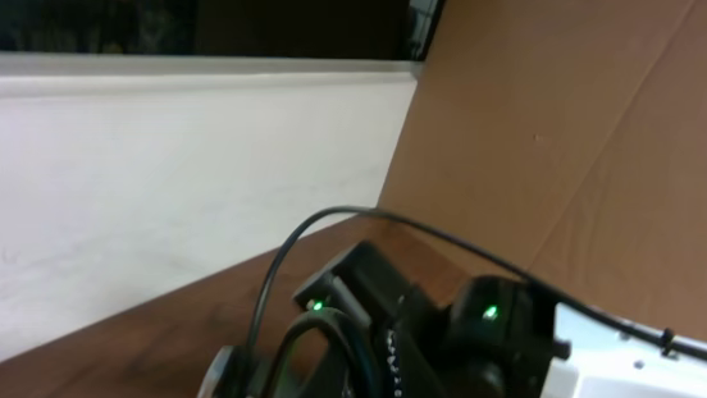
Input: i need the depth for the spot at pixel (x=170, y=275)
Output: About 0.691 meters
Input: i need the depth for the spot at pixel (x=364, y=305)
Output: About 0.267 meters
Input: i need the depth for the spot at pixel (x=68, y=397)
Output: About 0.526 meters
